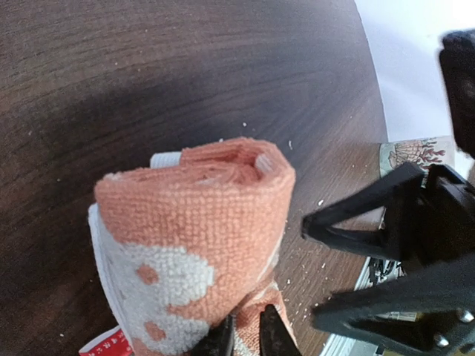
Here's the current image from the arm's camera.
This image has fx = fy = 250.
Moving the red tag at column 109, row 344 over to the orange towel at column 191, row 229 requires a horizontal shift in the frame to the right.
Along the image's vertical axis, the orange towel at column 191, row 229 is displaced from the red tag at column 109, row 344 in this direction: up.
